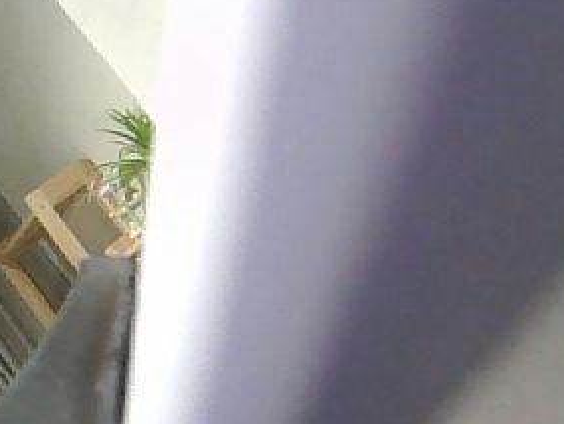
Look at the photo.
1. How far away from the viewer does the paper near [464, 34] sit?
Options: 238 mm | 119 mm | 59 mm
59 mm
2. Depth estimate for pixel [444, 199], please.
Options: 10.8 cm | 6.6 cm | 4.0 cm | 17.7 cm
6.6 cm
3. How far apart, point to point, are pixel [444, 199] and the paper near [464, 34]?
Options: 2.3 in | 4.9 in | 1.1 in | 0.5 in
0.5 in
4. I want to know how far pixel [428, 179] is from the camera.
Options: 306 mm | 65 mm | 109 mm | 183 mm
65 mm
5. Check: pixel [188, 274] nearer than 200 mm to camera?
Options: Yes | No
Yes
